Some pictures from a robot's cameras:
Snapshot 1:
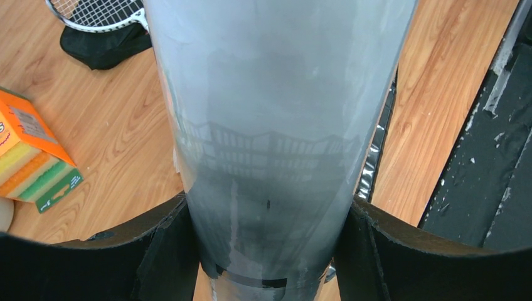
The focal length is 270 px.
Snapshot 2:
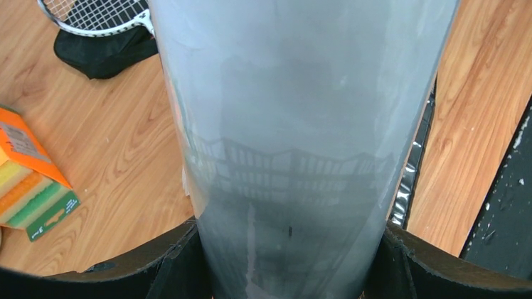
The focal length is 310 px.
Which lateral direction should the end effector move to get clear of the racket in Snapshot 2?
right
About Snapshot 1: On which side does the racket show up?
left
